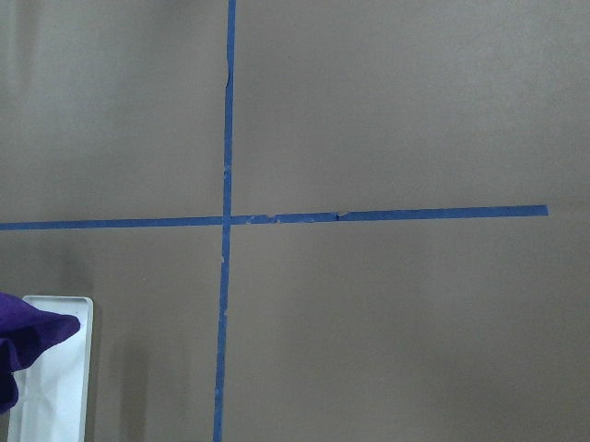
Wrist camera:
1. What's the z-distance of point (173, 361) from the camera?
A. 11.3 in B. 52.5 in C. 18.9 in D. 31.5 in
C
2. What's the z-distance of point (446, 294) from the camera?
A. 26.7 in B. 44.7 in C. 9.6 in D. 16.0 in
D
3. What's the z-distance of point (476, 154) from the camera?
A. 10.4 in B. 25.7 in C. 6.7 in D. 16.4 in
D
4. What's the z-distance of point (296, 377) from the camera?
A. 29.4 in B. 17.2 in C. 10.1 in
B
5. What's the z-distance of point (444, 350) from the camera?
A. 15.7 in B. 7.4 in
A
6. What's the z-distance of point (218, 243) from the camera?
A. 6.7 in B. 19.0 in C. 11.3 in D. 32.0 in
B
